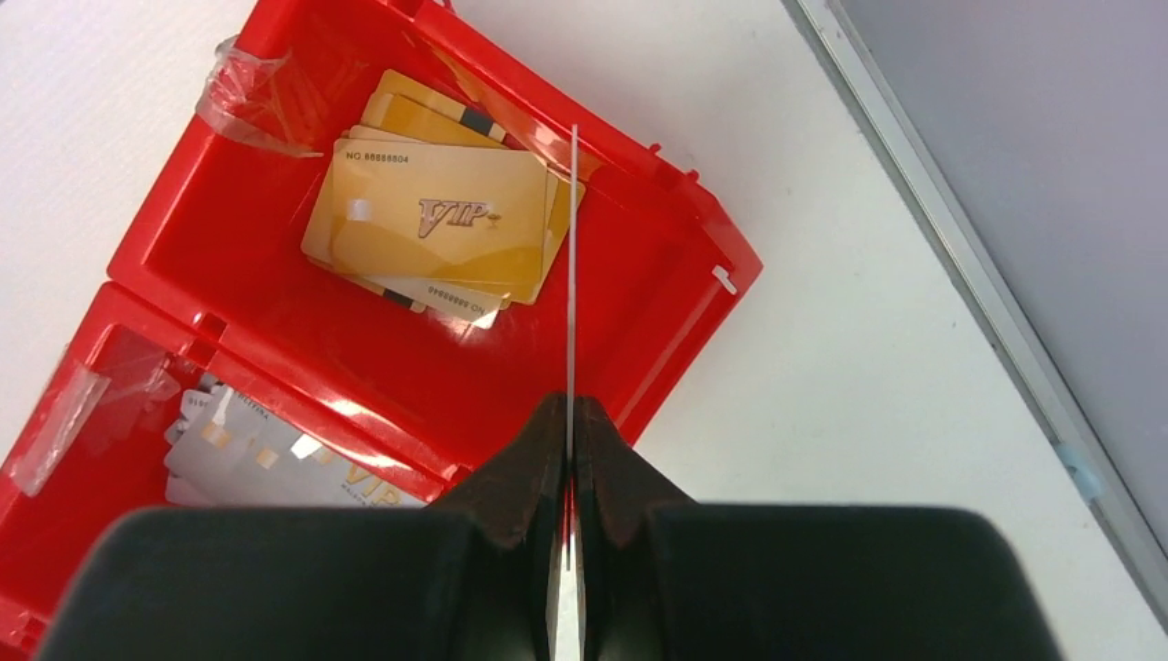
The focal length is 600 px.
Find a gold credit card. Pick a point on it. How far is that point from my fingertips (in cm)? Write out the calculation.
Where the fingertips would meet: at (567, 403), depth ≈ 14.9 cm
Gold credit card: at (440, 205), depth ≈ 23.8 cm
Ahead = object depth - fingertip depth = 23.8 - 14.9 = 8.9 cm
Right of the fingertips ≈ -5.2 cm
Down from the fingertips ≈ -6.7 cm
Total distance = √(ahead² + right² + down²) = √(8.9² + (-5.2)² + (-6.7)²) = 12.3 cm
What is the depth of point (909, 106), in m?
0.25
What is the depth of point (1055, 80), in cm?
19.0
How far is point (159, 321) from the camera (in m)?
0.18
